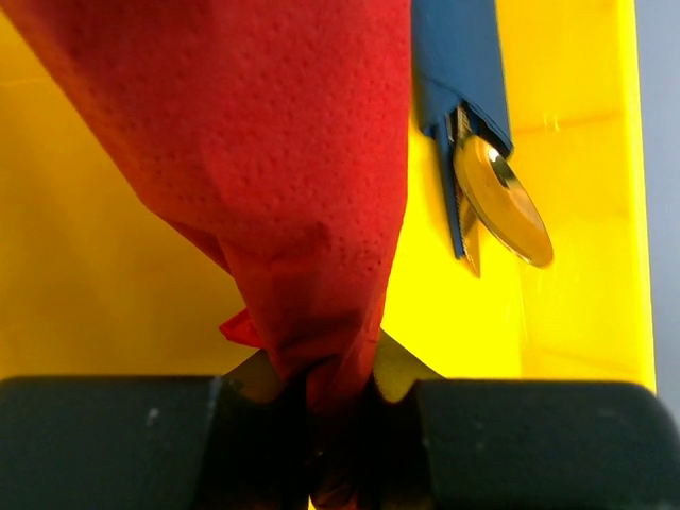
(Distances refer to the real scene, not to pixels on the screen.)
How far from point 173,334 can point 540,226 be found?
0.483 feet

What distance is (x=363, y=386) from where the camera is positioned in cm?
8.1

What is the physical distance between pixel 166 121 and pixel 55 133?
0.225 feet

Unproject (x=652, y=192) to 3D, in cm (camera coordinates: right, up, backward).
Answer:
(29.3, 6.1, -38.7)

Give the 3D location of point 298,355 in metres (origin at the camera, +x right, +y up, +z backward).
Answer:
(-0.008, -0.019, -0.079)

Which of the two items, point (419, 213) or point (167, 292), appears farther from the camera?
point (419, 213)

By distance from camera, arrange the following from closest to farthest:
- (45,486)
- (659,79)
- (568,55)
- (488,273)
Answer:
1. (45,486)
2. (568,55)
3. (488,273)
4. (659,79)

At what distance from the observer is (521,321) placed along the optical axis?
0.767ft

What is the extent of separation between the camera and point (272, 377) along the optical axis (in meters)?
0.080

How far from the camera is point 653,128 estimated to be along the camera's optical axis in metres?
0.373

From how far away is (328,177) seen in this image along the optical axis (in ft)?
0.211

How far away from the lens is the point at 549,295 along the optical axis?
8.60 inches

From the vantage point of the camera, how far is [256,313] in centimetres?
7.6

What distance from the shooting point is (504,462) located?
0.100ft

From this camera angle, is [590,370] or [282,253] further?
[590,370]

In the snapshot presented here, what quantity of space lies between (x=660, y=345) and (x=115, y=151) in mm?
489

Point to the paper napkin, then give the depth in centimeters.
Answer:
(287, 159), 6.1 centimeters
